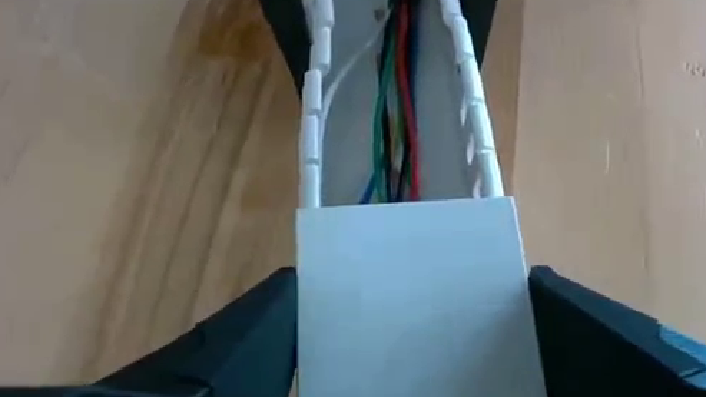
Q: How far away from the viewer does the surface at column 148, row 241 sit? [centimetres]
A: 15.7 centimetres or so.
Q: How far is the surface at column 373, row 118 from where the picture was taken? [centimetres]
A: Roughly 14.9 centimetres.
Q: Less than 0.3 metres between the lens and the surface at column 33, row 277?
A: Yep
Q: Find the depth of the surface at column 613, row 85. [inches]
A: Somewhere near 6.4 inches.
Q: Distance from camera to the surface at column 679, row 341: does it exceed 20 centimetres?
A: Nope
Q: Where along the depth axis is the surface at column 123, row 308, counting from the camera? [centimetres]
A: Roughly 14.9 centimetres from the viewpoint.
